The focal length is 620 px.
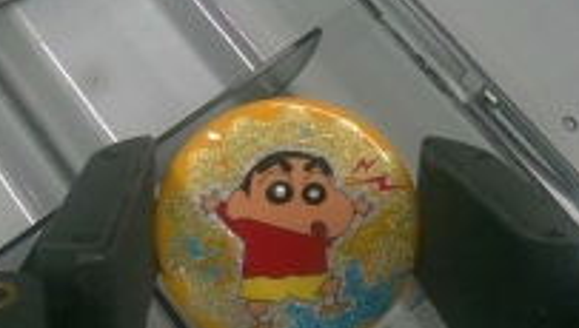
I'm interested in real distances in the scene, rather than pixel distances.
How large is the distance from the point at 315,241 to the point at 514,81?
0.100 m

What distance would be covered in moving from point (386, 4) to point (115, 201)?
110 millimetres

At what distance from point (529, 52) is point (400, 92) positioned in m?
0.037

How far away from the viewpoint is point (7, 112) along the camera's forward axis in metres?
0.137

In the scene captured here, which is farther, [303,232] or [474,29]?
[474,29]

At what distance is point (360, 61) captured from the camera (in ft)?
0.516

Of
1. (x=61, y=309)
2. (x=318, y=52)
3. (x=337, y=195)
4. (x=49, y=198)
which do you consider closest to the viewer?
(x=61, y=309)

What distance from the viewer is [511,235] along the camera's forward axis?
0.236 ft

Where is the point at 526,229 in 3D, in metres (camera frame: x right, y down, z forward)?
(0.025, 0.007, 0.071)

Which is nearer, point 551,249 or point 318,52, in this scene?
point 551,249

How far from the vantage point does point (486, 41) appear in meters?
0.166

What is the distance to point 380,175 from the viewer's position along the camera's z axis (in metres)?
0.086

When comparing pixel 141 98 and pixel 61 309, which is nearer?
pixel 61 309

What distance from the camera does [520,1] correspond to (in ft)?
0.562

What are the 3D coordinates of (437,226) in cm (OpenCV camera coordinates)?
(2.0, 0.8, 8.7)

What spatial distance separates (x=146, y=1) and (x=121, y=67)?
1.9 cm

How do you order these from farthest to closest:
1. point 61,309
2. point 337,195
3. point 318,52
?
point 318,52 → point 337,195 → point 61,309

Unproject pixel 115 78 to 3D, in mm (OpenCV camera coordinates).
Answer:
(-42, -20, 144)

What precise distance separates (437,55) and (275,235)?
0.095m

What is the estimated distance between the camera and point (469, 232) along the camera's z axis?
0.263ft

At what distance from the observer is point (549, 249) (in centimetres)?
6.9

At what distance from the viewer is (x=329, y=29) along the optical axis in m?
0.158
